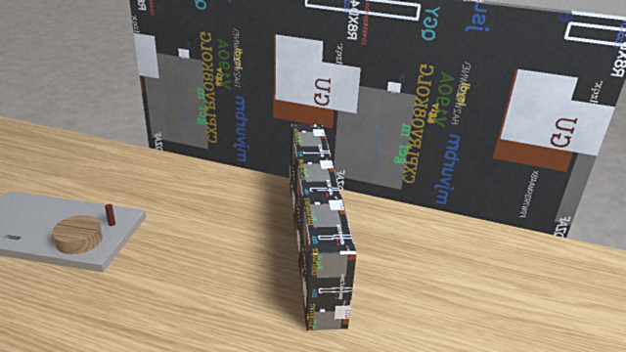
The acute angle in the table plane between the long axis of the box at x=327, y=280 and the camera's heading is 7°.
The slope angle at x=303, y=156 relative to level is 0°.
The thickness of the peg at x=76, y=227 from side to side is 4 centimetres.
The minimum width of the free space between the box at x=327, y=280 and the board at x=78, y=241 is 13 centimetres.
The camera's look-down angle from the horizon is 31°.
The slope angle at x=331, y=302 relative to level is 90°.
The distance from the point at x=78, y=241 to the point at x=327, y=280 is 21 centimetres.
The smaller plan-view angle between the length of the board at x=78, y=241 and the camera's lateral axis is 10°.
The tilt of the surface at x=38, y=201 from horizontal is 0°.
